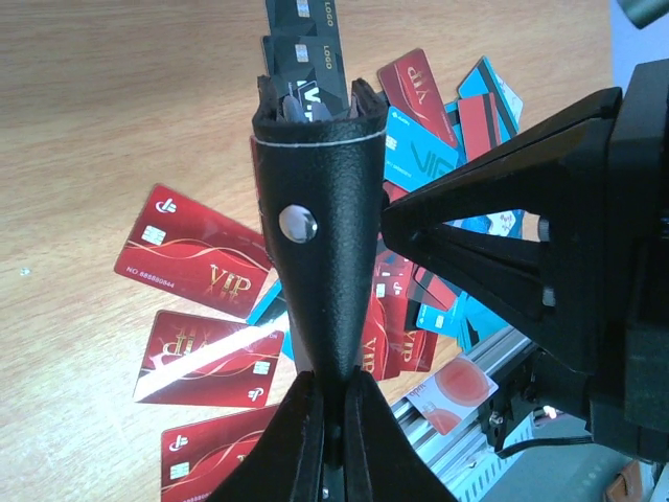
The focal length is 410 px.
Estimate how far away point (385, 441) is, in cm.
6.2
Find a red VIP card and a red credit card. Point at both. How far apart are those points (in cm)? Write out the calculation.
Red VIP card: at (184, 250), depth ≈ 23.7 cm
Red credit card: at (408, 78), depth ≈ 31.9 cm
Difference in the image plane ≈ 19.8 cm
Depth difference = 31.9 - 23.7 = 8.2 cm
Total distance = sqrt(difference in the image plane^2 + depth difference^2) = sqrt(19.8^2 + 8.2^2) = 21.4 cm
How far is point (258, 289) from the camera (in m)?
0.266
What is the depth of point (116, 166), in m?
0.214
